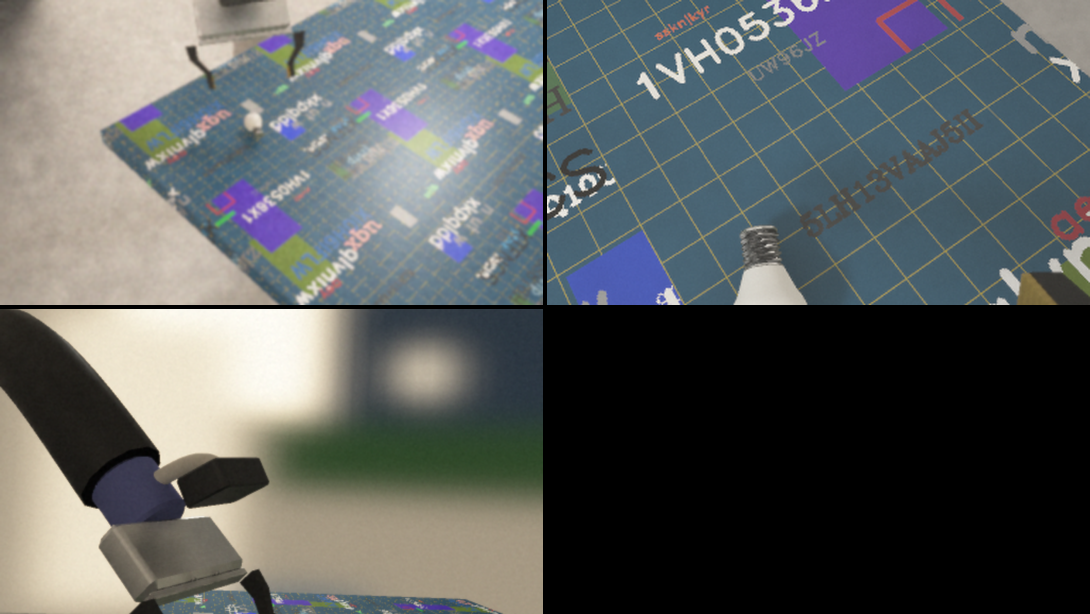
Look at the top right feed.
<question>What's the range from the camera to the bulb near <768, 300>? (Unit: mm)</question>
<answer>~165 mm</answer>
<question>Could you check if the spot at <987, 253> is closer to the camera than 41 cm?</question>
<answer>yep</answer>
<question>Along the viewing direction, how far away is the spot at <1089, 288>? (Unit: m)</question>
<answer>~0.197 m</answer>
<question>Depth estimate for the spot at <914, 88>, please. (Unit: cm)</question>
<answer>~22.8 cm</answer>
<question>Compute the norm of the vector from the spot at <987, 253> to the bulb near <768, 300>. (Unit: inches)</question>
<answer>~3.3 in</answer>
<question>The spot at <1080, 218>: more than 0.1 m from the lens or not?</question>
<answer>yep</answer>
